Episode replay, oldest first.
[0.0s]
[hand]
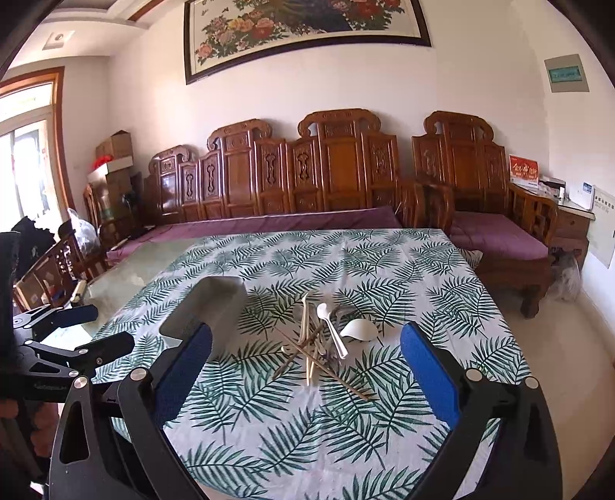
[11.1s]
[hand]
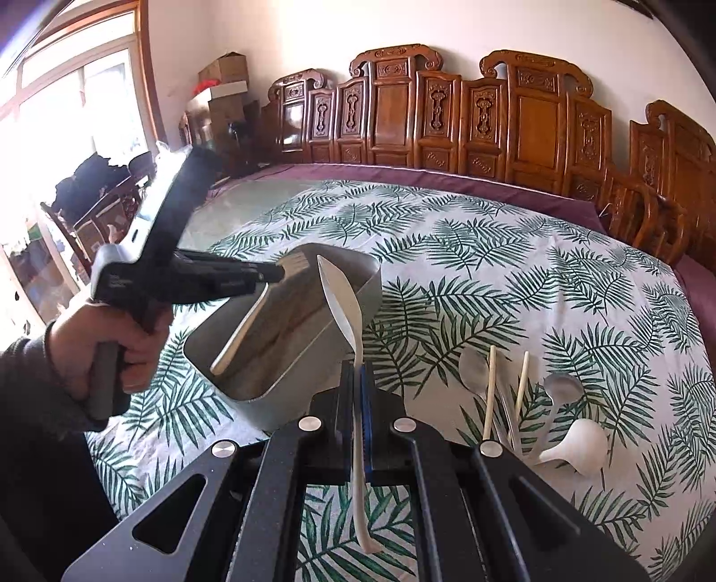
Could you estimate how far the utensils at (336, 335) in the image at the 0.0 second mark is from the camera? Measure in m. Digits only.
0.39
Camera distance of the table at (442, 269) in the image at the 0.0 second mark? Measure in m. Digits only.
0.54
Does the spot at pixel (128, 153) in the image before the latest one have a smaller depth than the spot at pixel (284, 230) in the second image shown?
no
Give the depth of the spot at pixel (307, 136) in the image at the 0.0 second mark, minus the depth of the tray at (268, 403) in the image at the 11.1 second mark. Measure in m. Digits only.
1.18
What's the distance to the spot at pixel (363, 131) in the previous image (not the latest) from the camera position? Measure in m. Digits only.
1.27
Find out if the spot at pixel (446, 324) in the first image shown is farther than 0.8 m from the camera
no
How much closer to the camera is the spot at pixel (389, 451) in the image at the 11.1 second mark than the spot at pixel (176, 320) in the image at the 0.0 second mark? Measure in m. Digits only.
0.35
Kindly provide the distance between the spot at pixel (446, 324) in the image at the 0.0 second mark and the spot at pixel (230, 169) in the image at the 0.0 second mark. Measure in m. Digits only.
1.60
